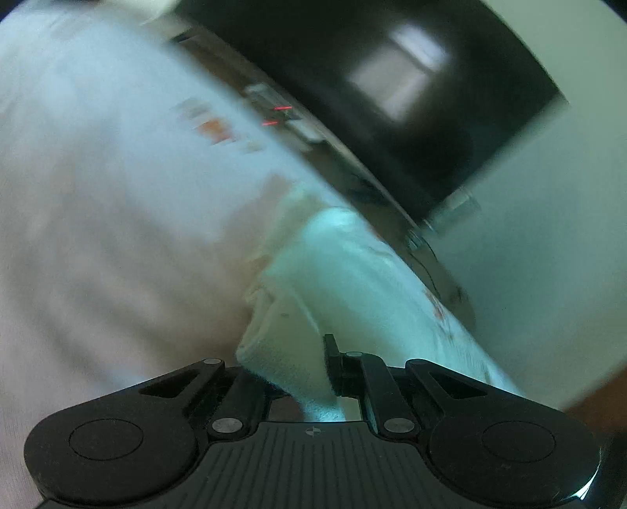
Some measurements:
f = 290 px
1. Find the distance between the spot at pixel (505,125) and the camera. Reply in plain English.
Close to 62.9 centimeters.
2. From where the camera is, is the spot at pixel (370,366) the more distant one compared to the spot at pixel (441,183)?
No
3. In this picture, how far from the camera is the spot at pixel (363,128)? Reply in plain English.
74.0 centimeters, roughly.
